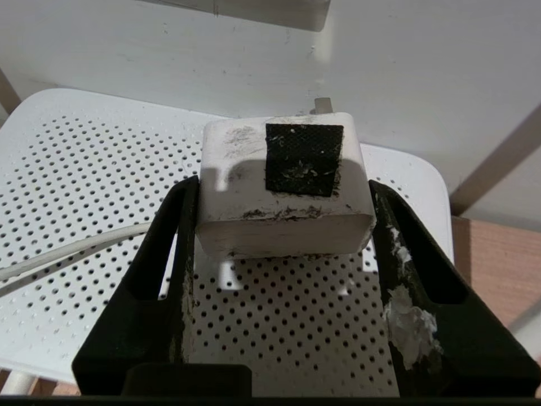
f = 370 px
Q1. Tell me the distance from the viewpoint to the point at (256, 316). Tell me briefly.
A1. Along the camera's viewing axis, the point at (256, 316) is 135 millimeters out.

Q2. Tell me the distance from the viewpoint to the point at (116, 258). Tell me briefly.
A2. Along the camera's viewing axis, the point at (116, 258) is 138 millimeters out.

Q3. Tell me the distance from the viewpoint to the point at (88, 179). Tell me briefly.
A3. Along the camera's viewing axis, the point at (88, 179) is 154 millimeters out.

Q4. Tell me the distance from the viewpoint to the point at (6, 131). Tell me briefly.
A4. Along the camera's viewing axis, the point at (6, 131) is 161 millimeters out.

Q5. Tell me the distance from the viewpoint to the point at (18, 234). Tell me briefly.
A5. Along the camera's viewing axis, the point at (18, 234) is 138 millimeters out.

